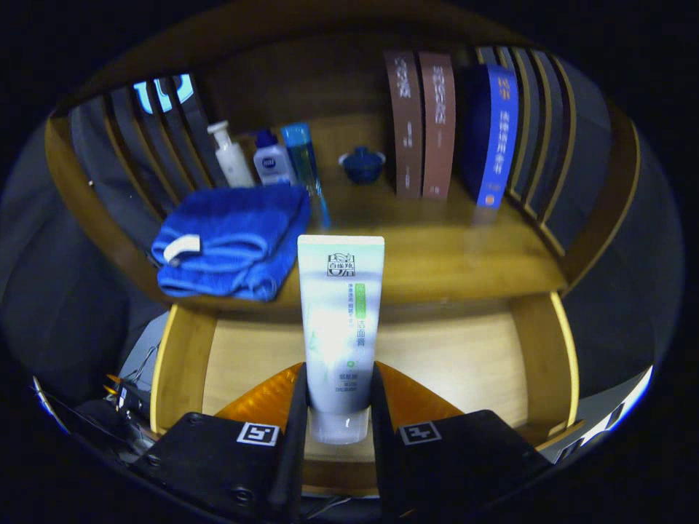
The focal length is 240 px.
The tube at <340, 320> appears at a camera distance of 11 centimetres.
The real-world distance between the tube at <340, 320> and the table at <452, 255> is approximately 19 centimetres.
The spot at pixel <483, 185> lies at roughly 28 centimetres from the camera.
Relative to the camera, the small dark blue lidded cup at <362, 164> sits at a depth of 33 centimetres.
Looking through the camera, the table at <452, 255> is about 25 centimetres away.
